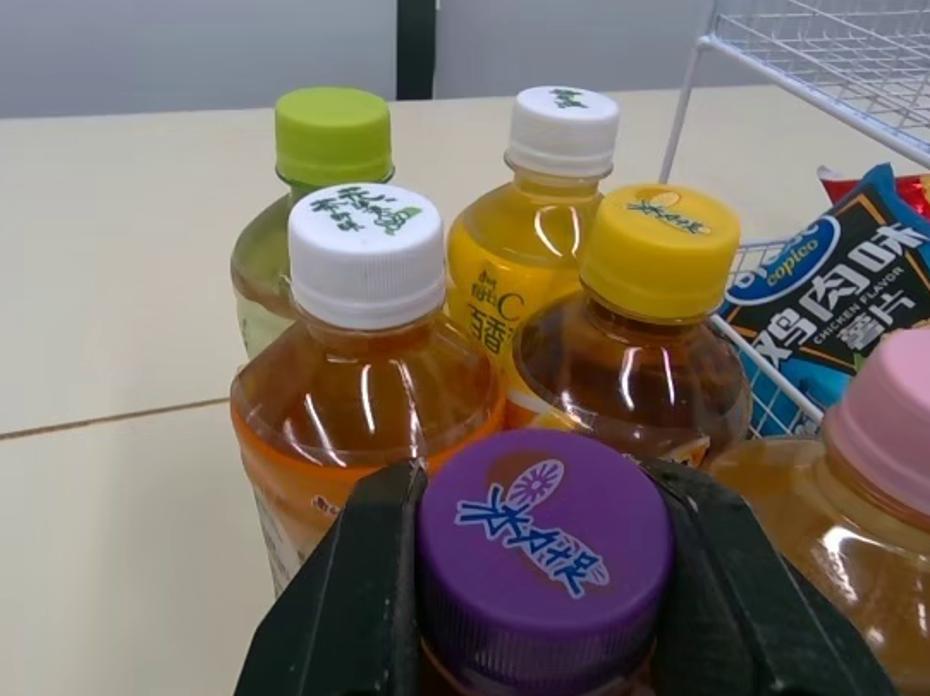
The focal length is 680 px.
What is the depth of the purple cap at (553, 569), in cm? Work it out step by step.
Actual span ≈ 2.8 cm
Edge pixels: (420, 569), (669, 569)
Span in pixels = 669 - 420 = 249 px
Depth = focal length × actual span / span in pixels = 680 × 2.8 / 249 = 7.6 cm
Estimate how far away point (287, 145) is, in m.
0.175
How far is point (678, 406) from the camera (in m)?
0.144
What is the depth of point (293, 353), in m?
0.140
